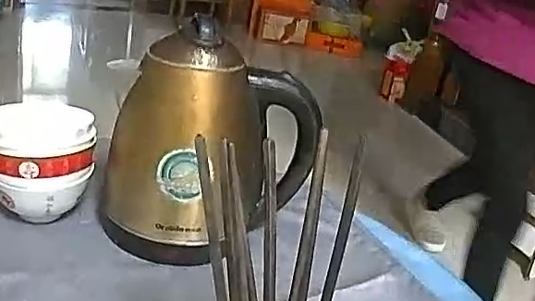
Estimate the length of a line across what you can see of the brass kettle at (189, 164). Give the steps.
Actual size ≈ 22.1 cm
Edges: (127, 251), (259, 69)
Size in pixels = √((259 - 127)² + (251 - 69)²) = 225 px
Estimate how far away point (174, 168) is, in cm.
51.4
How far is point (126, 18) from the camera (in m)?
4.214
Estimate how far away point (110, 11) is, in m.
4.327
